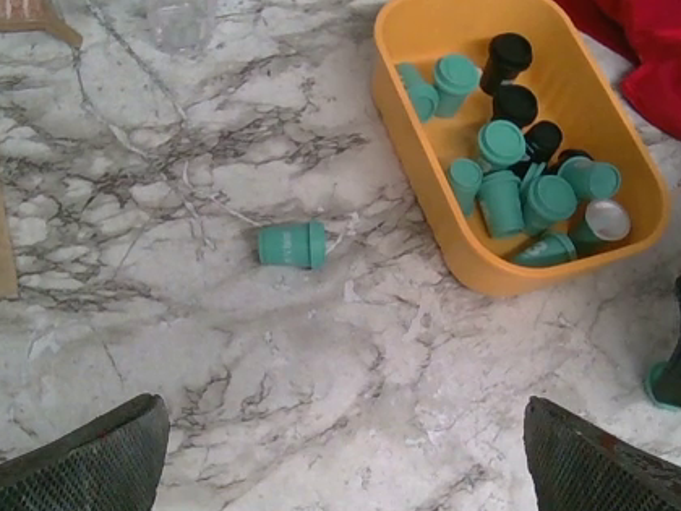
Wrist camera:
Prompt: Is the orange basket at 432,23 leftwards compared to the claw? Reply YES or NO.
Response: NO

